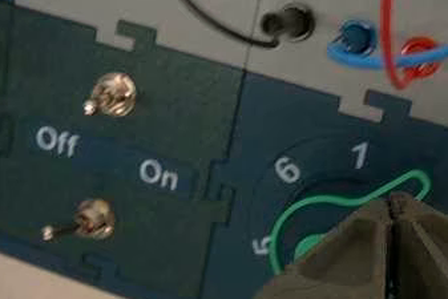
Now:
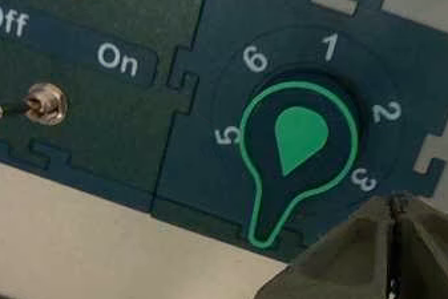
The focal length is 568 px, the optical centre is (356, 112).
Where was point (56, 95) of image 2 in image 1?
[103, 210]
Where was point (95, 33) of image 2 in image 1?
[137, 151]
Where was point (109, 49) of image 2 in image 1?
[150, 166]
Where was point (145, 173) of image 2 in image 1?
[188, 282]
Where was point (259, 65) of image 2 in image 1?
[292, 176]
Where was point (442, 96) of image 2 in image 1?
out of view
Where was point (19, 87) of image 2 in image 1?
[71, 203]
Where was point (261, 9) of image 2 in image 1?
[290, 121]
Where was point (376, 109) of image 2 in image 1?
hidden
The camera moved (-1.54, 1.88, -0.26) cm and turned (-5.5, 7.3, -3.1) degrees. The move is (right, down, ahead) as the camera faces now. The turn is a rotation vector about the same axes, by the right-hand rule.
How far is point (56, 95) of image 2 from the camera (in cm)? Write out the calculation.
Same point in image 1: (103, 210)
Lens distortion: small
Corrected for the turn = (103, 210) rotated by (5.5, -7.3, 3.1) degrees = (10, 143)
Parallax in y = 143 - 95 = 48 px
Pixels from centre = 143 - 112 = 31 px
Depth = (focal length × move down - pixels from centre × move ahead) / parallax = (568 × 1.88 - 31 × (-0.26)) / 48 = (1067.84 - (-8.06)) / 48 = 1075.9 / 48 = 22.4 cm
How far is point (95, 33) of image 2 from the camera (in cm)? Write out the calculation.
Same point in image 1: (137, 151)
Lens distortion: small
Corrected for the turn = (137, 151) rotated by (5.5, -7.3, 3.1) degrees = (49, 82)
Parallax in y = 82 - 33 = 49 px
Pixels from centre = 82 - 112 = -30 px
Depth = (focal length × move down - pixels from centre × move ahead) / parallax = (568 × 1.88 - (-30) × (-0.26)) / 49 = (1067.84 - 7.8) / 49 = 1060.04 / 49 = 21.6 cm
